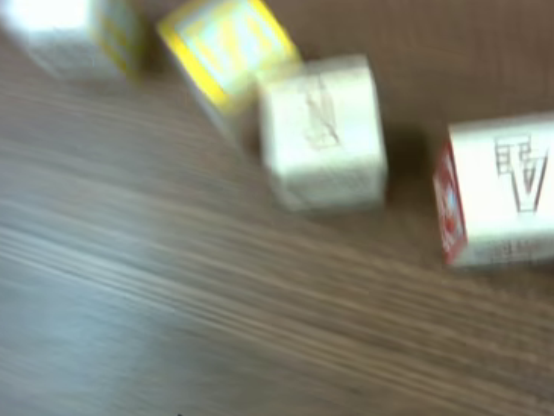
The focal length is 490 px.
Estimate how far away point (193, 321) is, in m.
0.158
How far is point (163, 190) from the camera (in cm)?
17.0
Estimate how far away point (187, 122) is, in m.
0.174
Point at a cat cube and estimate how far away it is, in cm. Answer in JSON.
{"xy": [226, 40], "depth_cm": 13.7}
